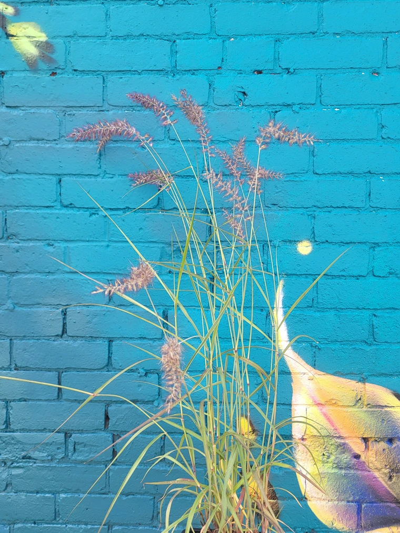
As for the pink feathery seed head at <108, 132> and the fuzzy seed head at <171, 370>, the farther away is the pink feathery seed head.
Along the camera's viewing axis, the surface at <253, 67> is 4.8 feet out.
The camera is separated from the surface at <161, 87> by 4.8 feet.
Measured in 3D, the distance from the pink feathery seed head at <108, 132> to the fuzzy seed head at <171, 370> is 1.6 feet.
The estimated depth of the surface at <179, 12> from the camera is 4.8 feet.
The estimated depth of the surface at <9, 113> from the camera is 4.9 feet.
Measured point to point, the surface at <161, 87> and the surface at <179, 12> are 0.6 feet apart.
